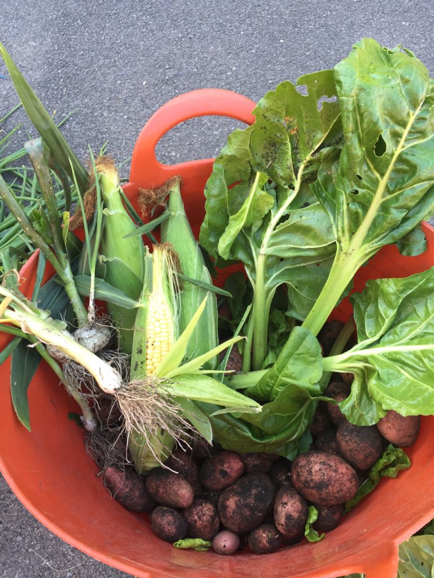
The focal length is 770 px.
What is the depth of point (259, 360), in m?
0.854
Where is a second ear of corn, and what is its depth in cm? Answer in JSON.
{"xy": [192, 271], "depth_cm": 84.8}
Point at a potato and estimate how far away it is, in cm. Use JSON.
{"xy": [324, 478], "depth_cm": 77.3}
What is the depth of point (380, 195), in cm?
74.2
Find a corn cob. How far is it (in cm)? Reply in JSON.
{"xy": [153, 346], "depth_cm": 78.4}
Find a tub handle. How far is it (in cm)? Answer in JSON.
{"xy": [178, 116], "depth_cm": 79.0}
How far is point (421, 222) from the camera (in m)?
0.771
